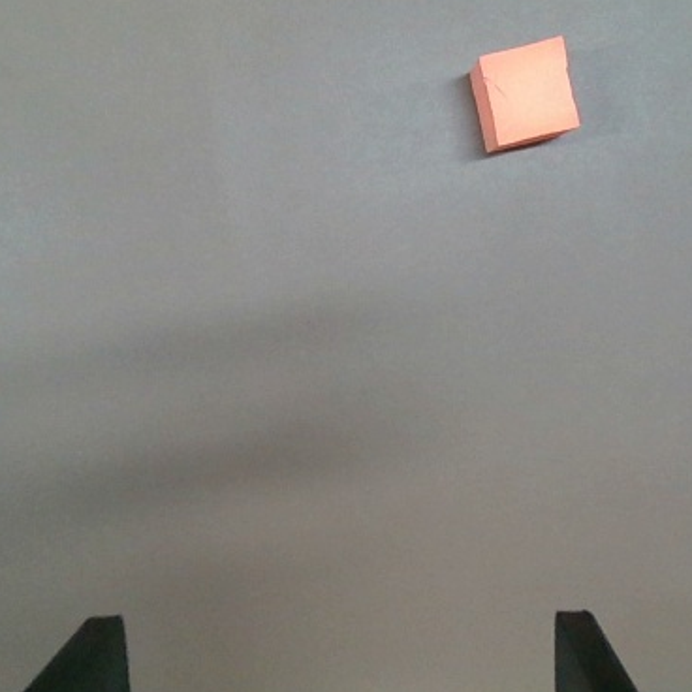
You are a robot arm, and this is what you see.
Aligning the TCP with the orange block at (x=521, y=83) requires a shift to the right.
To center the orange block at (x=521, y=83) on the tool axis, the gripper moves 0.107 meters to the right and 0.212 meters up.
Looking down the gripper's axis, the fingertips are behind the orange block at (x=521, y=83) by 0.375 meters.
